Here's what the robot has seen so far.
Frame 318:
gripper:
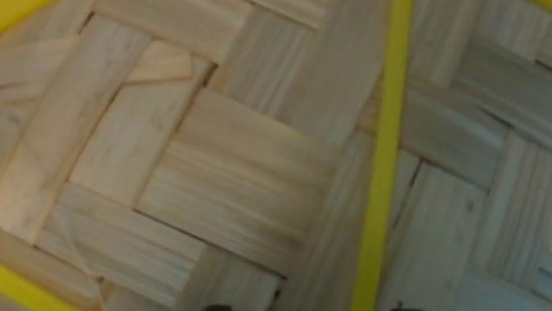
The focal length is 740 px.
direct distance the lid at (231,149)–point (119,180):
2cm
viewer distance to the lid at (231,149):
13cm
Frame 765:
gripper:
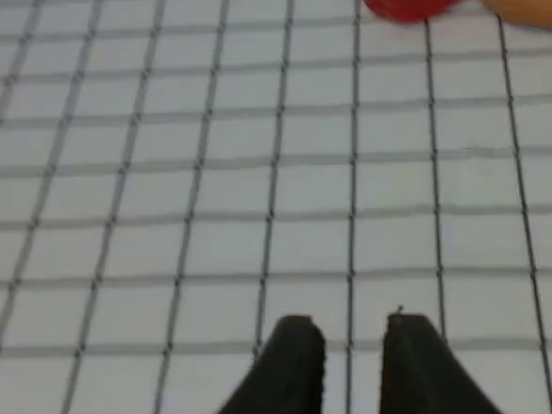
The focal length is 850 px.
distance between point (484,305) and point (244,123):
19cm
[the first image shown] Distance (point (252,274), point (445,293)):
3cm
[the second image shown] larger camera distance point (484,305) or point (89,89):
Point (89,89)
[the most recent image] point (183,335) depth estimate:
44cm
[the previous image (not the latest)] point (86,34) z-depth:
14cm
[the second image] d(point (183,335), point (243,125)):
14cm
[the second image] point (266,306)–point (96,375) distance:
9cm
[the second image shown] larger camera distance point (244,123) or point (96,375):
Point (244,123)
